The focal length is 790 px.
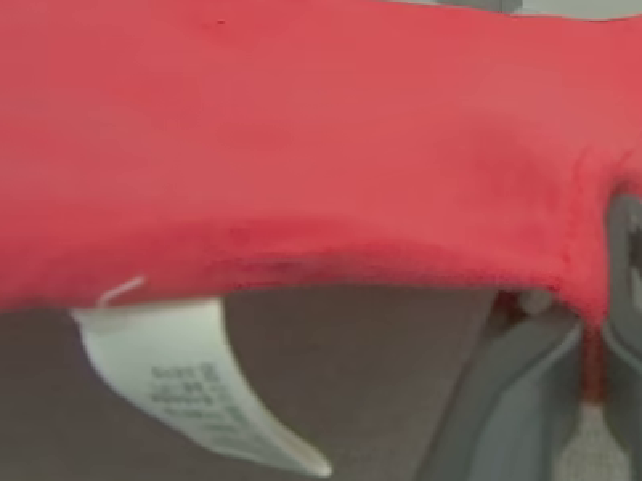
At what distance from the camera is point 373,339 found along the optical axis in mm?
211

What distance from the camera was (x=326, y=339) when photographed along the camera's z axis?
214mm

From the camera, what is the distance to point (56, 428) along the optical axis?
20.9 centimetres

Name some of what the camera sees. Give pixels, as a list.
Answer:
- white care label [185, 383]

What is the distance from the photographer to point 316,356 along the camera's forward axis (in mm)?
209

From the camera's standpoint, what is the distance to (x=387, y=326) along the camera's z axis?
0.699ft
